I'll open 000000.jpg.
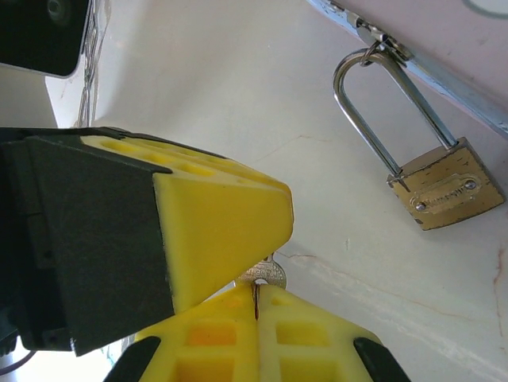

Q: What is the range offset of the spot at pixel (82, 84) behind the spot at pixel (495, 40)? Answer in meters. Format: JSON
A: {"value_m": 0.336}
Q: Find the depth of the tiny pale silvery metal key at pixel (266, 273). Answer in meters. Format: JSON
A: {"value_m": 0.092}
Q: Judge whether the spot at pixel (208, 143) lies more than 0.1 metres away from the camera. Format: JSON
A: {"value": true}
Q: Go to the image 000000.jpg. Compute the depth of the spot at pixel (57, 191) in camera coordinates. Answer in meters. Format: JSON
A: {"value_m": 0.074}
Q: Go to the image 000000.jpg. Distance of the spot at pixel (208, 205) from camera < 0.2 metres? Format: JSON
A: {"value": true}
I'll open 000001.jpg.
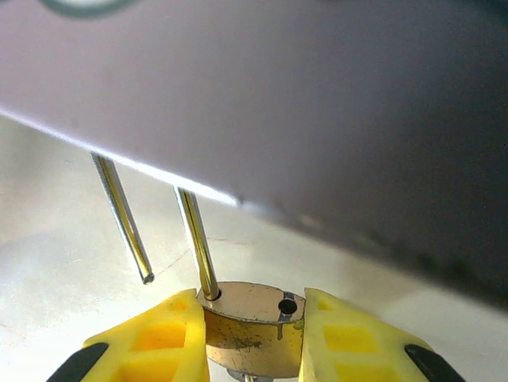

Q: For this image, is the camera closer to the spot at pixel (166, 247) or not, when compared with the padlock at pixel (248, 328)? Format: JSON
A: {"value": false}
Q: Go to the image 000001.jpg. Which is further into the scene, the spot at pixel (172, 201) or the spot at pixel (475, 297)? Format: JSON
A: {"value": "spot at pixel (172, 201)"}
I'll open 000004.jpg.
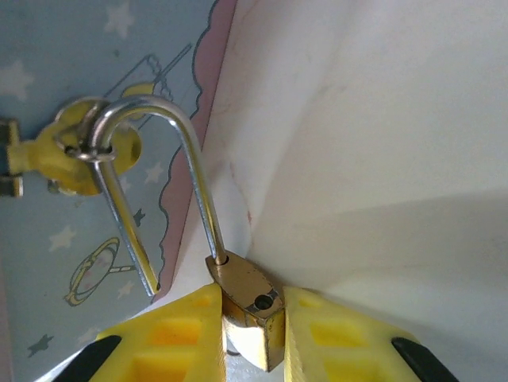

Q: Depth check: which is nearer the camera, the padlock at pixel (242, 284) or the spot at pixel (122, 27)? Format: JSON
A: {"value": "spot at pixel (122, 27)"}
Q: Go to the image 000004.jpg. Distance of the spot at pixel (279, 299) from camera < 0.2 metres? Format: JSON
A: {"value": true}
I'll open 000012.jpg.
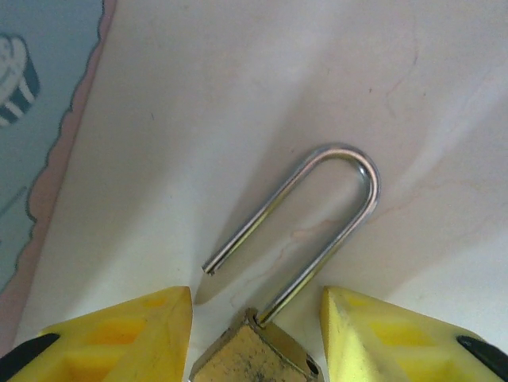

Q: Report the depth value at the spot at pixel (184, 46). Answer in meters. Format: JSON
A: {"value_m": 0.081}
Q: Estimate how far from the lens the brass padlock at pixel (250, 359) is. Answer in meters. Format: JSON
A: {"value_m": 0.085}
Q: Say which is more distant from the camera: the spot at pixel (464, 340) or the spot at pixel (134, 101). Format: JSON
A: {"value": "spot at pixel (134, 101)"}
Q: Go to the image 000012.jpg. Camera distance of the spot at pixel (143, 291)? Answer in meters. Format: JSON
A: {"value_m": 0.095}
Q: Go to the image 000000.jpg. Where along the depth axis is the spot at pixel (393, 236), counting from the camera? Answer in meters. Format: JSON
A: {"value_m": 0.139}
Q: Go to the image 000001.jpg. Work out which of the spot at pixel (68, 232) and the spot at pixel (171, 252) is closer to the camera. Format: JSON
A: {"value": "spot at pixel (171, 252)"}
